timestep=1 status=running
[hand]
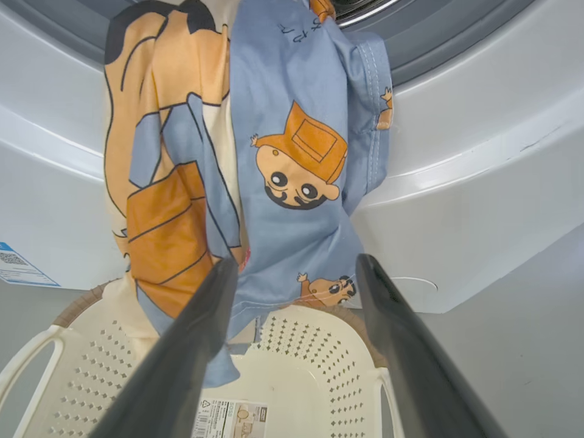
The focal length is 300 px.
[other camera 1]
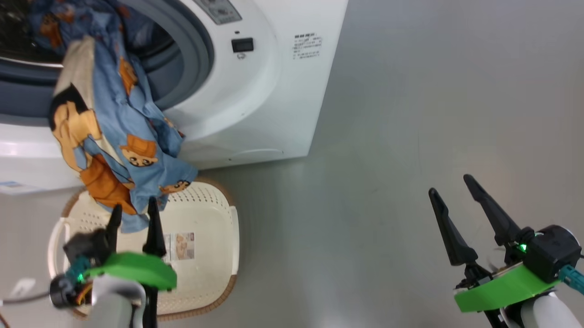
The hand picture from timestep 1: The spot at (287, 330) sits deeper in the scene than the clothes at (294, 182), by 7 inches.
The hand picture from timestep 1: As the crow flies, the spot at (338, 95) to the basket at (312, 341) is 11 inches.
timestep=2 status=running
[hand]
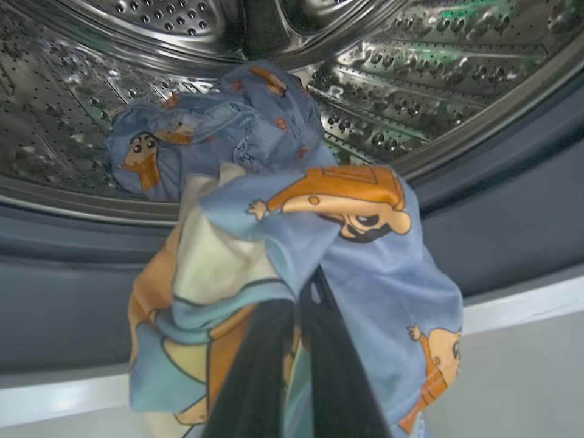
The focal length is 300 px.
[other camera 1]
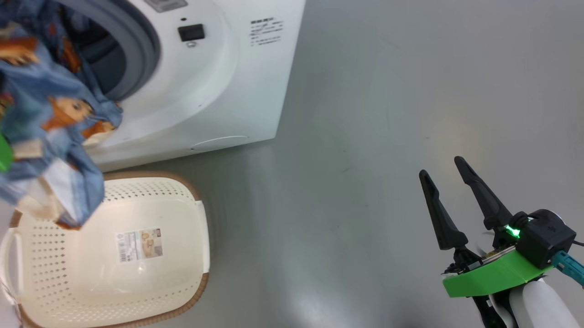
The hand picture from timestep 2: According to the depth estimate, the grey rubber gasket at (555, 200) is 5 inches from the camera.
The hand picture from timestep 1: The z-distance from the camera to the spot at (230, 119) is 6 inches.
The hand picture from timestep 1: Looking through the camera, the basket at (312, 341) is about 14 inches away.
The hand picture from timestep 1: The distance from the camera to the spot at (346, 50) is 6 inches.
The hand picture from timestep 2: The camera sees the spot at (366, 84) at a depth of 13 inches.
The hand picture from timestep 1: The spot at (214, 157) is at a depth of 7 inches.
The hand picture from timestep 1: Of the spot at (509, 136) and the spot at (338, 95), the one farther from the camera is the spot at (509, 136).
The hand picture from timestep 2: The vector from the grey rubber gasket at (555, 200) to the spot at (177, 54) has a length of 16 inches.
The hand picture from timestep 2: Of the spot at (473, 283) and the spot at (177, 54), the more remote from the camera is the spot at (177, 54).
